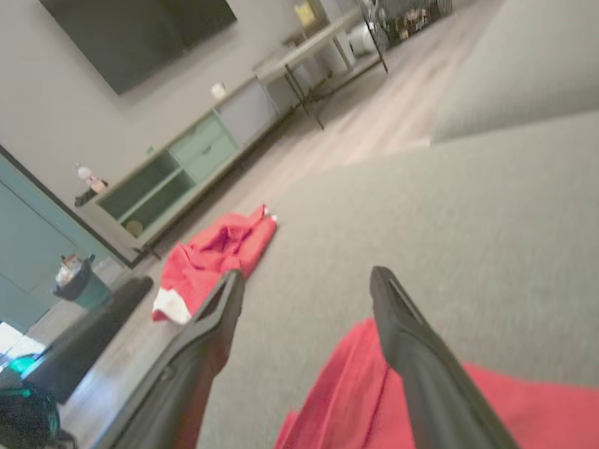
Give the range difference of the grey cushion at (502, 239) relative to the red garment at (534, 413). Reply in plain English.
The depth of the grey cushion at (502, 239) exceeds that of the red garment at (534, 413) by 10.3 centimeters.
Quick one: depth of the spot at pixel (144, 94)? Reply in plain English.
From the viewpoint of this photo, the spot at pixel (144, 94) is 231.0 centimeters away.
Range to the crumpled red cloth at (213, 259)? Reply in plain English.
The distance from the camera to the crumpled red cloth at (213, 259) is 40.1 centimeters.
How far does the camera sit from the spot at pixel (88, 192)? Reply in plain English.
From the look of it, the spot at pixel (88, 192) is 205.8 centimeters from the camera.
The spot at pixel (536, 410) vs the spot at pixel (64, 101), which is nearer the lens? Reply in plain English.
Looking at the spot at pixel (536, 410) and the spot at pixel (64, 101), the camera sits closer to the spot at pixel (536, 410).
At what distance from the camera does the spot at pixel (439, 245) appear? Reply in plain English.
The distance between the camera and the spot at pixel (439, 245) comes out to 24.6 centimeters.
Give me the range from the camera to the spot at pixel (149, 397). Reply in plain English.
The distance between the camera and the spot at pixel (149, 397) comes out to 6.0 centimeters.
